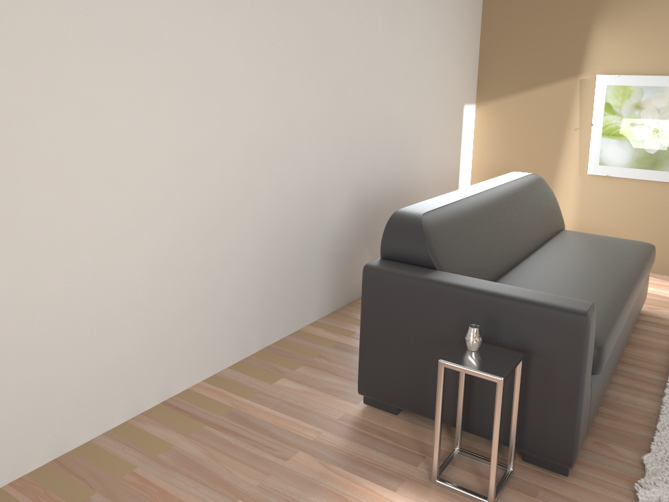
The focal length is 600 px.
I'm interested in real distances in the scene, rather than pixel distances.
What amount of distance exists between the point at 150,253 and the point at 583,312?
1687 millimetres

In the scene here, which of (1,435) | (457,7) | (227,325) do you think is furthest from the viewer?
(457,7)

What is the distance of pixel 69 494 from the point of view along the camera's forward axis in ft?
7.11

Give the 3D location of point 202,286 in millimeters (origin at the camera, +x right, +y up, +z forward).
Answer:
(-609, -158, 2827)

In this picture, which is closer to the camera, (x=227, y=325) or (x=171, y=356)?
(x=171, y=356)

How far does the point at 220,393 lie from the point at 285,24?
1.81 m

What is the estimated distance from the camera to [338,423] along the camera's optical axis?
2643mm

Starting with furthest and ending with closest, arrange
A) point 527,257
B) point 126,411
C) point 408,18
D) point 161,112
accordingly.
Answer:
point 408,18 → point 527,257 → point 126,411 → point 161,112

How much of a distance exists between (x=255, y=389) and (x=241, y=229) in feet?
2.46

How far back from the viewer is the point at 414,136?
443 centimetres

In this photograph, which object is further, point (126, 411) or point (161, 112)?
point (126, 411)

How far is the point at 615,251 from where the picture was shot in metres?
3.63

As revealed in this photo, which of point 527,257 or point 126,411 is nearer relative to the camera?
point 126,411

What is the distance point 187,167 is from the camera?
2.60m

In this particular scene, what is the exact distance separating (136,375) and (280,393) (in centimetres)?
65

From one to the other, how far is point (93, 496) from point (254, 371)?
3.34ft

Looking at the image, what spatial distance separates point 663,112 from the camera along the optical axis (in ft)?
15.0

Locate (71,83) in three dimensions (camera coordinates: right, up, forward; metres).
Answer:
(-0.92, 0.59, 2.07)

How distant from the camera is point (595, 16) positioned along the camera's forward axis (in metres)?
4.68

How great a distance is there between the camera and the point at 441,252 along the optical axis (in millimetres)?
2633

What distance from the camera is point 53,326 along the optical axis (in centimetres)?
222

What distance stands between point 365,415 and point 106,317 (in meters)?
1.16

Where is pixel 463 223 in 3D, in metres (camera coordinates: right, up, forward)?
(0.62, 0.13, 2.91)
